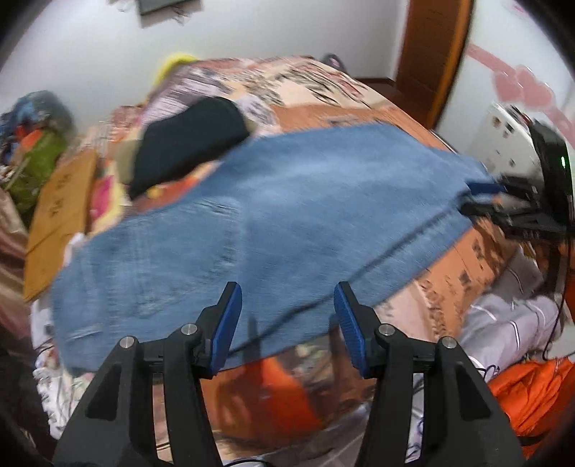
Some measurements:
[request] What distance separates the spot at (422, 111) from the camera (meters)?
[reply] 1.594 m.
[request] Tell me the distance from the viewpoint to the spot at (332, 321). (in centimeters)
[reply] 15.7 cm.
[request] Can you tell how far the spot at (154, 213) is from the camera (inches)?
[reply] 9.1 in.
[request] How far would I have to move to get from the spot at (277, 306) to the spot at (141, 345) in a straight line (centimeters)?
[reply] 11.7 cm.
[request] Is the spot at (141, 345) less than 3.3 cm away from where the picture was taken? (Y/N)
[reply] N.
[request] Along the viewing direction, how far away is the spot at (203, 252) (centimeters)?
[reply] 20.5 cm.
